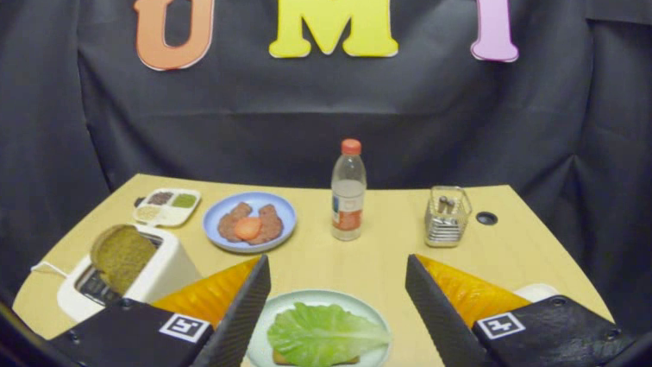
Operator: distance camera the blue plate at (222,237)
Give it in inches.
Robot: 22 inches
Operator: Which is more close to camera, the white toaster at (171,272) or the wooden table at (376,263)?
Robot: the white toaster
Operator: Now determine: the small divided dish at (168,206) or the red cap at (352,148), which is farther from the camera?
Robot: the small divided dish
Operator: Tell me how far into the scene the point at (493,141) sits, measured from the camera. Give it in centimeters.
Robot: 78 centimeters
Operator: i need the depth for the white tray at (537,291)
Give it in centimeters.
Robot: 34 centimeters
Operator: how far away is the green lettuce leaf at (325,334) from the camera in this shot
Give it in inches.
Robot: 13 inches
